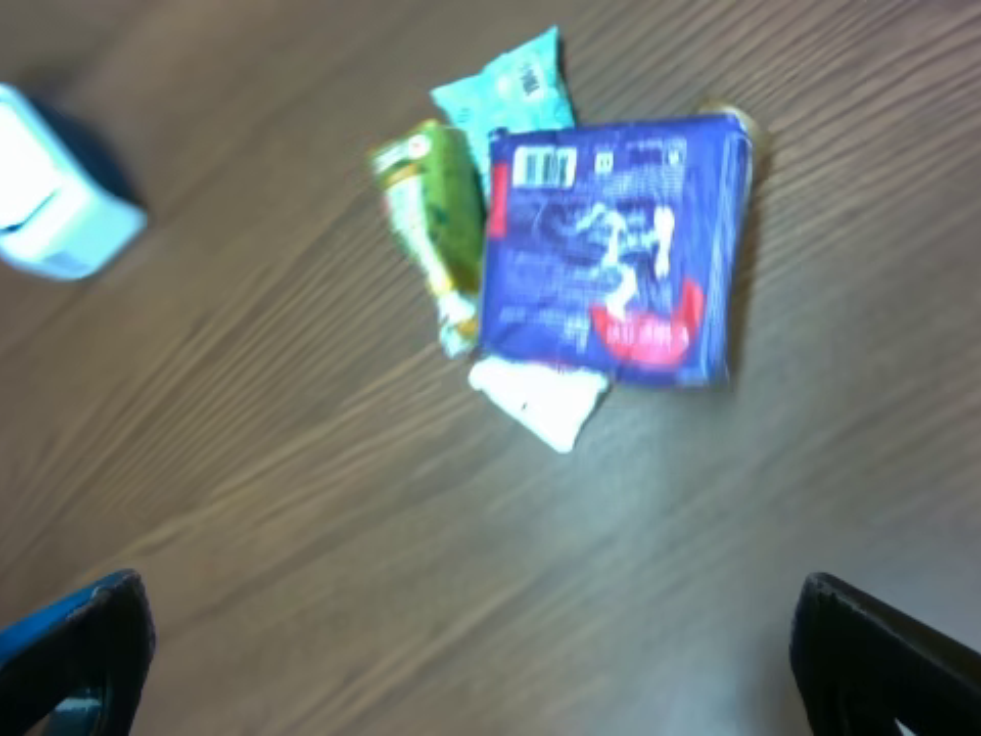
Question: What vertical offset, in the gripper frame, lies between the purple packet near (618, 211) and the gripper's approach axis?
Answer: That's 0.6cm up, gripper frame.

Question: What vertical offset, in the gripper frame, lies between the yellow-green packet near (422, 164) and the gripper's approach axis?
Answer: That's 1.5cm up, gripper frame.

Question: Is the purple packet near (618, 211) leftward or rightward of the gripper?
Answer: From what I can see, right.

Question: How far should I advance the hand so its fingertips are level with the yellow-green packet near (422, 164)?
Answer: Roughly 34.3cm.

Question: What's the approach distance from the fingertips to the purple packet near (618, 211)?
Answer: The purple packet near (618, 211) is 24.9cm ahead.

Question: Is the gripper to the left of the yellow-green packet near (422, 164) in the image?
Answer: no

